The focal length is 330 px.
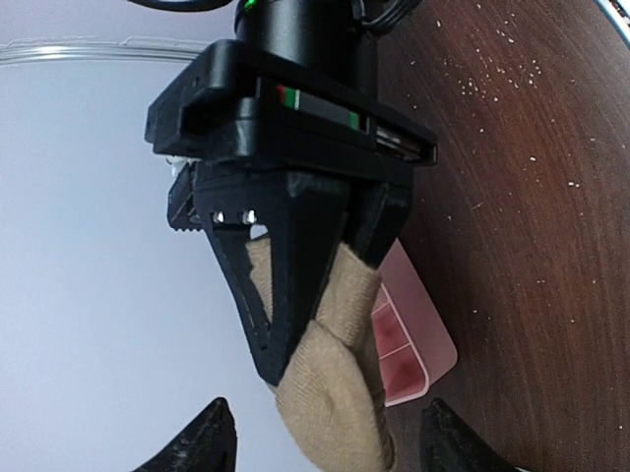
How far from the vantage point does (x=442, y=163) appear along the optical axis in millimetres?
397

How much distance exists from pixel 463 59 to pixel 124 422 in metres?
0.799

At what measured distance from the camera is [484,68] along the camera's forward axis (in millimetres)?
322

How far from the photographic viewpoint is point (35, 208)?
49.4 cm

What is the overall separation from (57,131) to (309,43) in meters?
0.779

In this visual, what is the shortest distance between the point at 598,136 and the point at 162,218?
73.9 centimetres

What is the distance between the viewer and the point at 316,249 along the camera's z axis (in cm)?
8.9

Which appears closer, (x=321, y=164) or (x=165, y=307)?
(x=321, y=164)

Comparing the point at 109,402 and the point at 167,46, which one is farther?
the point at 167,46

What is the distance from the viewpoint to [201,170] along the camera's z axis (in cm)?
12.2

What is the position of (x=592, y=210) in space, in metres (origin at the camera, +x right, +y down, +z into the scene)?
(0.266, -0.035, 0.253)

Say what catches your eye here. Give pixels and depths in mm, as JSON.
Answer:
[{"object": "tan sock", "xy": [335, 398], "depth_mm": 94}]

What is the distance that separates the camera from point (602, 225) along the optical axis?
24.5 centimetres

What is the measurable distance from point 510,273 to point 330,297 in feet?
1.051

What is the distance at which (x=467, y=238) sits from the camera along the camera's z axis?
1.249 ft

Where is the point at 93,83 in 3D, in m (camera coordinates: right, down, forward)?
(-0.574, -0.406, 0.619)

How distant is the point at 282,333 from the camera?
10.2cm

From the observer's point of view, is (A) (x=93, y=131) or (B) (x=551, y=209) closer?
(B) (x=551, y=209)
